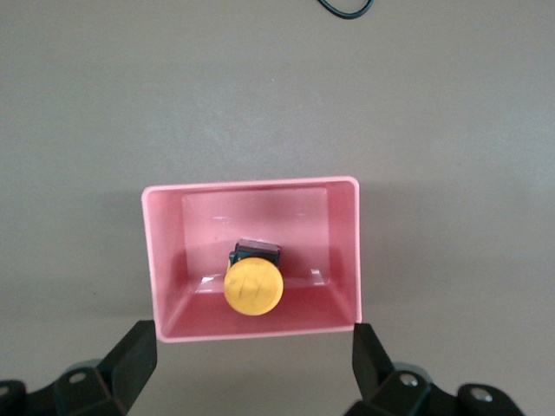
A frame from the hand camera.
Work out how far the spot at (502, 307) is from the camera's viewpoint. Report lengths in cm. approximately 31.5 cm
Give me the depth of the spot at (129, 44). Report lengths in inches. approximately 10.6 in
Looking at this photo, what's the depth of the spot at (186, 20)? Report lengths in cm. approximately 27.0 cm
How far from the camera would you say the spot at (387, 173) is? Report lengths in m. approximately 0.294 m
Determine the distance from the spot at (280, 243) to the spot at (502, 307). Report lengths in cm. approximately 22.1 cm
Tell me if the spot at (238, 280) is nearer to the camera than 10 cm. nope
